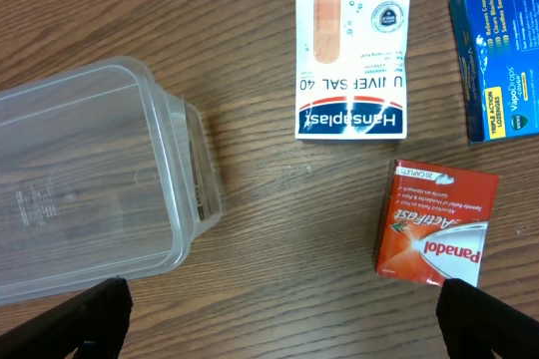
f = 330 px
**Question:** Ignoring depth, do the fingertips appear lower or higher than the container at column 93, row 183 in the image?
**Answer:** lower

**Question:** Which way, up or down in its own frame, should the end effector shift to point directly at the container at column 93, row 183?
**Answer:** down

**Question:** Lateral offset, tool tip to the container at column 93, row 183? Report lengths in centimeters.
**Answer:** 18 centimeters left

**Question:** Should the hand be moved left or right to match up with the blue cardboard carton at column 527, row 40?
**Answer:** right

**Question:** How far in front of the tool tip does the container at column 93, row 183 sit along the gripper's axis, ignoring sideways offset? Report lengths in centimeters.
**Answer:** 21 centimeters

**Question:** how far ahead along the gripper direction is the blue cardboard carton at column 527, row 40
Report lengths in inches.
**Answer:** 6 inches

